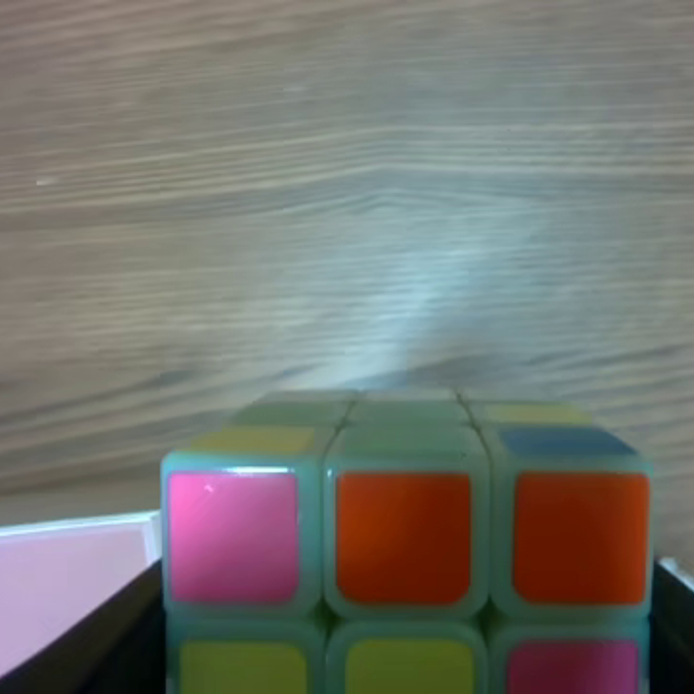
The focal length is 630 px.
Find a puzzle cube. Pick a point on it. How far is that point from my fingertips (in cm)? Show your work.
Where the fingertips would meet: pixel (400, 574), depth ≈ 9.5 cm
Puzzle cube: pixel (409, 490), depth ≈ 6.8 cm
Ahead = object depth - fingertip depth = 6.8 - 9.5 = -2.7 cm
Right of the fingertips ≈ 0.1 cm
Down from the fingertips ≈ -1.9 cm
Straight-line distance = √(ahead² + right² + down²) = √((-2.7)² + 0.1² + (-1.9)²) = 3.3 cm
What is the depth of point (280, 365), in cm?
33.6
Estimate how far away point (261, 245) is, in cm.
33.7
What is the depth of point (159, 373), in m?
0.341
